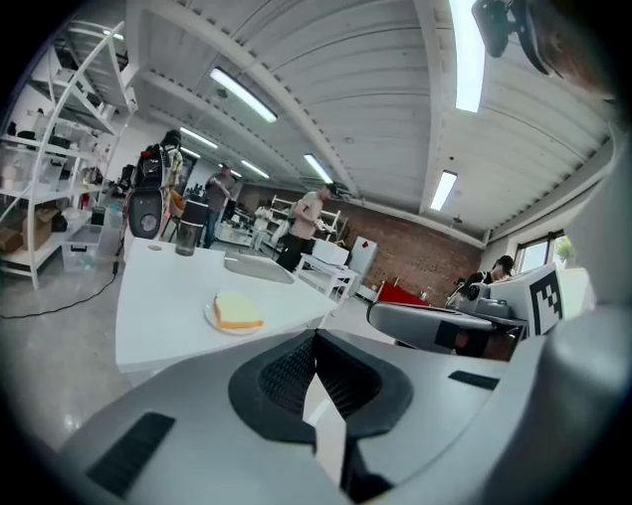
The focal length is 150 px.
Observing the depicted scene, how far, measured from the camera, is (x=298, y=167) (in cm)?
446.6

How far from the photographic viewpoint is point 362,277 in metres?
3.764

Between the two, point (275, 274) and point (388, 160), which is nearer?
point (275, 274)

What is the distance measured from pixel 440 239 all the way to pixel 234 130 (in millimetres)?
6004

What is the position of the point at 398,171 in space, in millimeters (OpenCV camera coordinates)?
(1670, -1648, 2617)

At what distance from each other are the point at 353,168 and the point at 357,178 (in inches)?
16.81

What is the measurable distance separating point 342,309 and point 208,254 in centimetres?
258.9

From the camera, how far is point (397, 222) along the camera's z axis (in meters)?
3.893

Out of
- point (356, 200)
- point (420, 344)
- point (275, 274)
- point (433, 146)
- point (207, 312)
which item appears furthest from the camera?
point (356, 200)

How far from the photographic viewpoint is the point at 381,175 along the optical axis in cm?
305.0

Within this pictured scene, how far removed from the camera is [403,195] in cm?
338.2

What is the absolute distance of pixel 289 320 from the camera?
18.12 inches

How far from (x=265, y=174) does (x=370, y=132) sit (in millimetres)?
4463

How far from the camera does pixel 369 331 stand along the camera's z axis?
2.245 metres

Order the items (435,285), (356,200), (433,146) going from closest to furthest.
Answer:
(433,146)
(435,285)
(356,200)

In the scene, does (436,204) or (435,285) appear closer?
(436,204)

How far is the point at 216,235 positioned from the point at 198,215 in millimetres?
3761

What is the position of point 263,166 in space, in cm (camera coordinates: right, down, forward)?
(-205.9, -337.9, 525.8)

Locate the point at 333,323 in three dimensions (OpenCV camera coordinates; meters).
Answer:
(0.267, 1.061, 2.106)

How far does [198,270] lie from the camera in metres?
0.475

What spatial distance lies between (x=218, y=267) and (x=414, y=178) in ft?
11.446

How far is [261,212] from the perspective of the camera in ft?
13.469

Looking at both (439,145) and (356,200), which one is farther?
(356,200)
